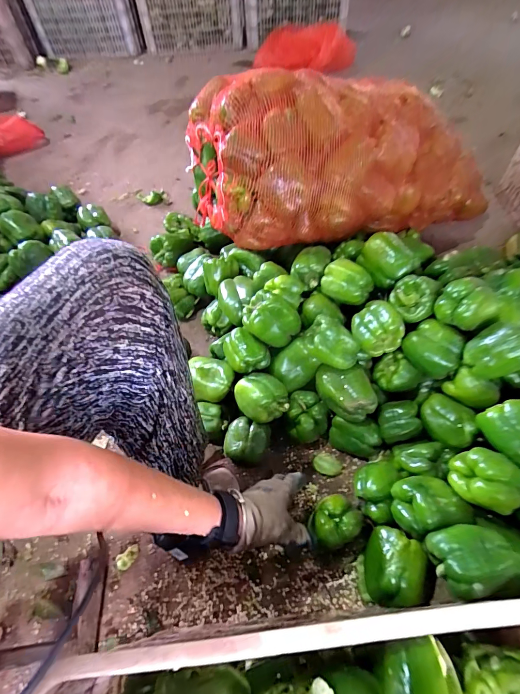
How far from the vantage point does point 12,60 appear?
1.665 meters

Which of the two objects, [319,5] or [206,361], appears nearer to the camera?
[206,361]

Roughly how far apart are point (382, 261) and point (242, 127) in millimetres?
362

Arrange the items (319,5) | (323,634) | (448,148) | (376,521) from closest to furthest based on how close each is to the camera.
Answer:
(323,634) → (376,521) → (448,148) → (319,5)

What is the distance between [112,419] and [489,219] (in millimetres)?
1116

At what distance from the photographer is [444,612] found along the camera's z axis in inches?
12.04

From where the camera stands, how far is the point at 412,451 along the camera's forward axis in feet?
1.934

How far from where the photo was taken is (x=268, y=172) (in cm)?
67.0

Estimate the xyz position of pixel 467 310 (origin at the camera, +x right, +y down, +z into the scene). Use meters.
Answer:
(0.318, -0.055, 0.549)

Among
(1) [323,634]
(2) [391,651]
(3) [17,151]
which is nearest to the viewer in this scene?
(1) [323,634]

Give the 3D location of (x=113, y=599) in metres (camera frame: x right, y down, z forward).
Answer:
(-0.231, 0.397, 0.565)

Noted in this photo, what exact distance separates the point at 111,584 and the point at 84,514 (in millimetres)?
389

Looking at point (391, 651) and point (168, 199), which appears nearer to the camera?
point (391, 651)

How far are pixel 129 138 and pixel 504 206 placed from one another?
1.239 metres

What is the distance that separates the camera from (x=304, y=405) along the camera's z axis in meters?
0.662

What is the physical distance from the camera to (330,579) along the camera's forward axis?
0.564 m

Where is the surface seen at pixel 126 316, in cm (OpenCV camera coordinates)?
(-12.8, -2.9, 34.3)

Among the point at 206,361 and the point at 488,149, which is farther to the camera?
the point at 488,149

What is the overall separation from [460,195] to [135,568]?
1060mm

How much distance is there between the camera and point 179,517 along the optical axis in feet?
1.164

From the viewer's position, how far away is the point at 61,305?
0.318 meters

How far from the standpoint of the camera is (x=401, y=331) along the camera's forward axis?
62.2 centimetres

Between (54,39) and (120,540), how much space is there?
227.7 cm
